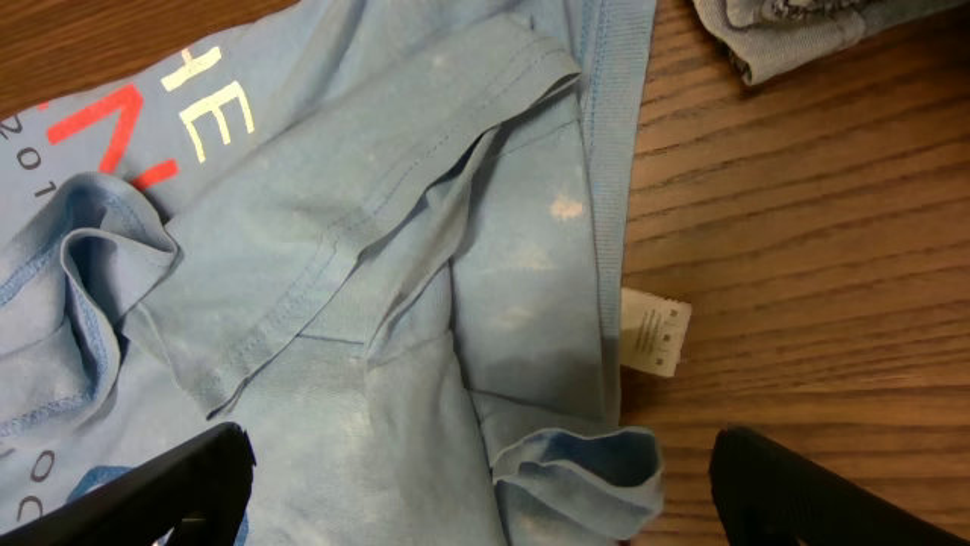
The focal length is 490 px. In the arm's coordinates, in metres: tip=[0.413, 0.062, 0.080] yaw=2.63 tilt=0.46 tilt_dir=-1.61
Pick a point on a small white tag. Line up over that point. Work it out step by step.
Small white tag: pixel (655, 317)
Where the gripper would land: (530, 366)
Offset right in the image ≈ 0.042 m
Offset up in the image ≈ 0.018 m
Image right, in the arm's axes = (cos(yaw), sin(yaw)) = (cos(2.63), sin(2.63)) = (-0.872, 0.490)
Image up, in the arm's axes = (-sin(yaw), cos(yaw)) = (-0.490, -0.872)
Move = offset right × image right + offset up × image up = 0.042 × (-0.872, 0.490) + 0.018 × (-0.490, -0.872) = (-0.045, 0.005) m
Goal = tip + move = (0.413, 0.062) + (-0.045, 0.005) = (0.368, 0.067) m
Length of the move = √((-0.045)² + 0.005²) = 0.045 m
Lined up to begin with (within 0.02 m)? 0.045 ≥ 0.02, so no
